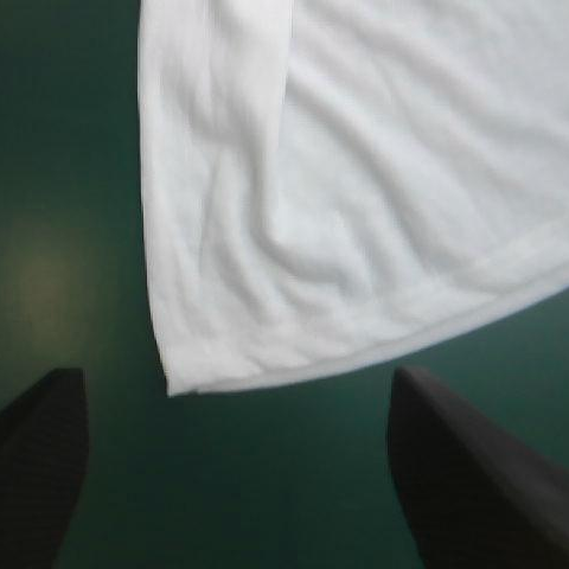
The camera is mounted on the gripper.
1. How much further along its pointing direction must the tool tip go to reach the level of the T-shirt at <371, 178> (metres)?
0.147 m.
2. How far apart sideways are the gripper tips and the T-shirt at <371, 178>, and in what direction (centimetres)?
Right: 5.9 cm.
